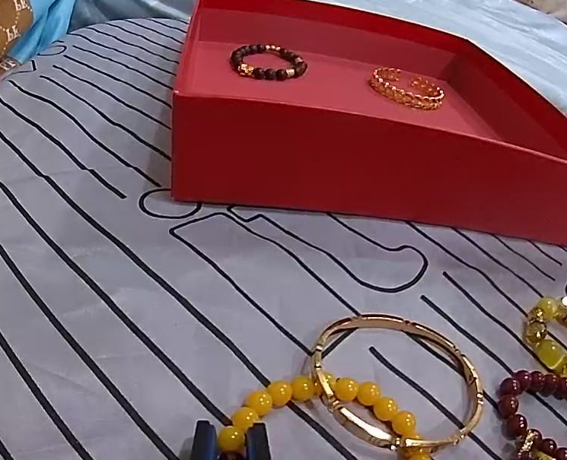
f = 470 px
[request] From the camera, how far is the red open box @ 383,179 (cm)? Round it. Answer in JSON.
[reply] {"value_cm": 20}
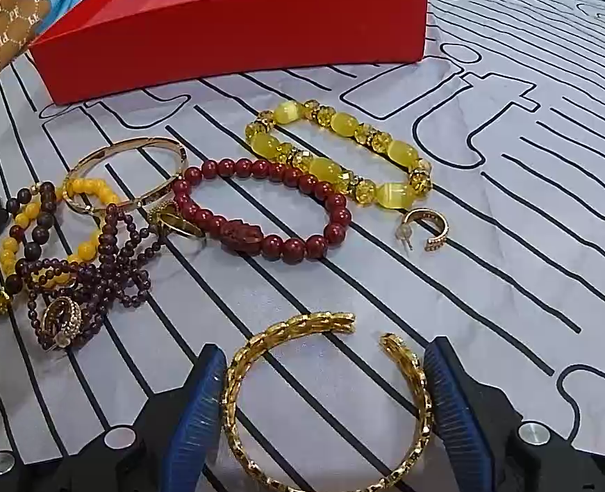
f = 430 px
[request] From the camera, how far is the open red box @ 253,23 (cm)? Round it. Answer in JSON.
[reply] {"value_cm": 21}
